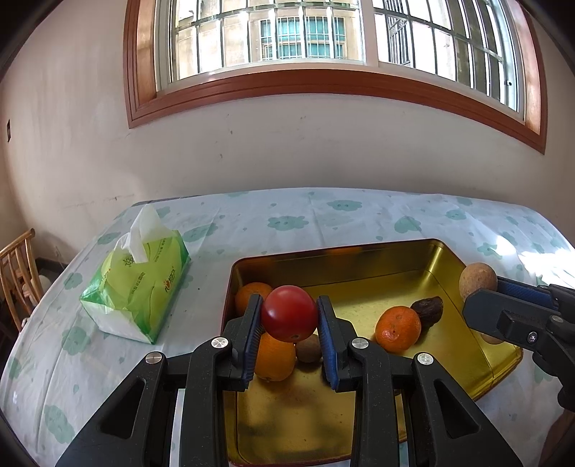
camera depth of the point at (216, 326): 7.8 in.
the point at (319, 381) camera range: 6.0 in.
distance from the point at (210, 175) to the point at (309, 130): 12.4 in.
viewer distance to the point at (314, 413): 5.0 in.
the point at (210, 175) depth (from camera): 23.9 in.
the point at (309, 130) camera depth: 20.1 in.
